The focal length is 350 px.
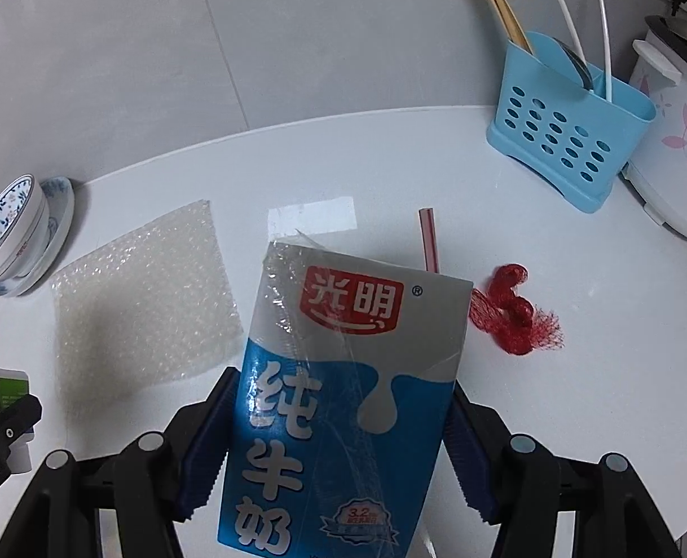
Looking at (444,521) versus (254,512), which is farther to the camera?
(444,521)

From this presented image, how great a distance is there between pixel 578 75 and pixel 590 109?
0.032 metres

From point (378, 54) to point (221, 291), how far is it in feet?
0.961

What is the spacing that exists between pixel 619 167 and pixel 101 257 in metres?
0.543

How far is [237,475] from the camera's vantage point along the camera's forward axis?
89mm

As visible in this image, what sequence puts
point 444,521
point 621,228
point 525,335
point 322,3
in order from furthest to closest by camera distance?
point 621,228 > point 322,3 > point 525,335 > point 444,521

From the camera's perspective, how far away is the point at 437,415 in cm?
9.0

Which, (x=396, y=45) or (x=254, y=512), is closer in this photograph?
(x=254, y=512)

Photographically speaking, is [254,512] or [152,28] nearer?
[254,512]

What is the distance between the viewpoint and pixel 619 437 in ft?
0.642

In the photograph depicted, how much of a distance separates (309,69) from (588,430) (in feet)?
1.424

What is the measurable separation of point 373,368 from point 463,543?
7.68 inches

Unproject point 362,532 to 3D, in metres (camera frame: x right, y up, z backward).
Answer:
(0.006, -0.075, -0.083)

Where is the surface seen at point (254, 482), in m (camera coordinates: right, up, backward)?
(-0.027, -0.061, -0.089)

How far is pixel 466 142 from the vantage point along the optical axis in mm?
353

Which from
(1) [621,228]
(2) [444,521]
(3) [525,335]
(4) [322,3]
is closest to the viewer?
(2) [444,521]

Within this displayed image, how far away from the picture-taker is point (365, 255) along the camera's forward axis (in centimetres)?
29.3

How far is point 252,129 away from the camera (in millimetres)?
388

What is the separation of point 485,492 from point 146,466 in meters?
0.075

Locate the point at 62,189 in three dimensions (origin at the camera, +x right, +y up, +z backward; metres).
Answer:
(-0.395, 0.129, -0.358)

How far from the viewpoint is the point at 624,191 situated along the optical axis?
12.27 inches

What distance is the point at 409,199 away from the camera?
0.319m

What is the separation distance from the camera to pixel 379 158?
348 millimetres
